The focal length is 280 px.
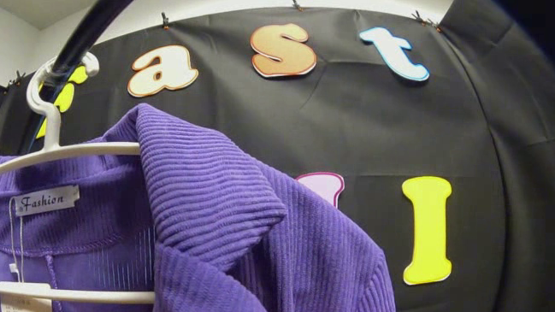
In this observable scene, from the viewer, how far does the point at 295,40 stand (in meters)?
0.79

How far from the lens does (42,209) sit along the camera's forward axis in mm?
117

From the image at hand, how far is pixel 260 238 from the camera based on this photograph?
108 mm

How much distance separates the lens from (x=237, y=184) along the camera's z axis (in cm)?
11.2

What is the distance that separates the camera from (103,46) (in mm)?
822

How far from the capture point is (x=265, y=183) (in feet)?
0.40

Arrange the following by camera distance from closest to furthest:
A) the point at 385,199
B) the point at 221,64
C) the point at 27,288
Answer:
the point at 27,288 < the point at 385,199 < the point at 221,64

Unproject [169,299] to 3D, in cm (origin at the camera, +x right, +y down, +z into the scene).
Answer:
(-3.6, 5.7, 7.8)

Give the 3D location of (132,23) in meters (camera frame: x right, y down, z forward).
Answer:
(-0.749, -0.978, 1.330)

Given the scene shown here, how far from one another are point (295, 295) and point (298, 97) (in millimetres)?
633

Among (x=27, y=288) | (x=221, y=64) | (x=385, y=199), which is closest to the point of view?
(x=27, y=288)

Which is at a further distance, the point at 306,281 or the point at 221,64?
the point at 221,64

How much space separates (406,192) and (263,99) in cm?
42.1

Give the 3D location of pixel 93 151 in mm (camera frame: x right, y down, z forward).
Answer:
(-98, -7, 126)

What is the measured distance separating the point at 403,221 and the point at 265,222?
0.55 meters

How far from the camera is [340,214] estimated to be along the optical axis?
13.7cm

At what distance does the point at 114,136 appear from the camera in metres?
0.14

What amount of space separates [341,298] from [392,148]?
1.935 ft

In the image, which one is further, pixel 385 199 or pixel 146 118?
pixel 385 199

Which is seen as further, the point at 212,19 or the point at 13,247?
the point at 212,19

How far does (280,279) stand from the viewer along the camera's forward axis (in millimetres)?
104

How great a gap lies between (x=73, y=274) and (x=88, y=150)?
87 mm

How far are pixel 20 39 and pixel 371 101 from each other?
2251 millimetres
